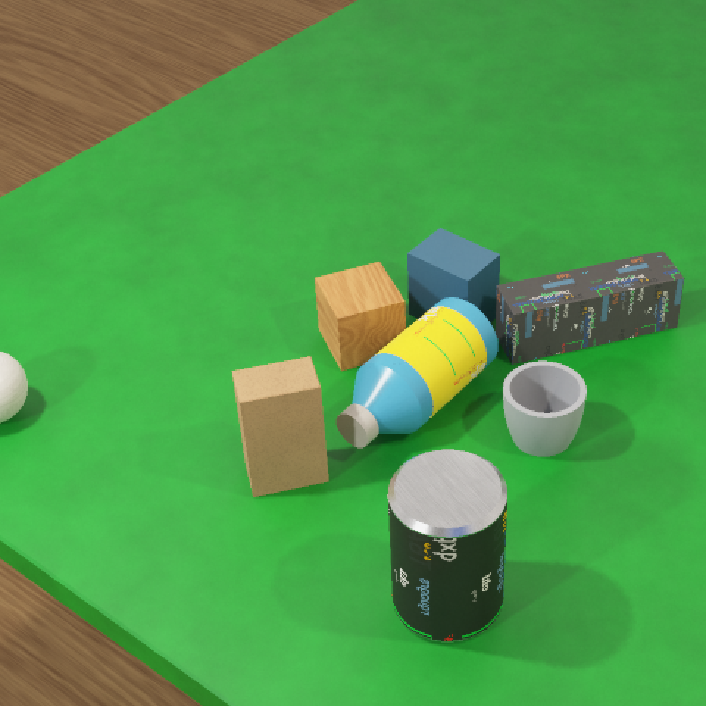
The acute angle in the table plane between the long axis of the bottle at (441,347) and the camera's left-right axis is 50°.
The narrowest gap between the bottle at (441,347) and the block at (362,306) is 1.2cm.
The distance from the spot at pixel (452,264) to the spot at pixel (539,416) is 17.4cm.
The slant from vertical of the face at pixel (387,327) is 0°.
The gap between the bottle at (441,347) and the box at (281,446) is 1.3cm.
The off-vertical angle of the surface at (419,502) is 90°.
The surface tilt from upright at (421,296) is 0°.
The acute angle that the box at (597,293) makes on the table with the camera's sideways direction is 15°.
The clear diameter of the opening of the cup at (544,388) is 5.2cm.
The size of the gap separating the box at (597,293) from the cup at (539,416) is 5.3cm.
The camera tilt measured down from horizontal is 41°.
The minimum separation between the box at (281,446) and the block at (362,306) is 9.0cm.
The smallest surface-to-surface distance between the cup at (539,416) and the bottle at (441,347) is 3.5cm.
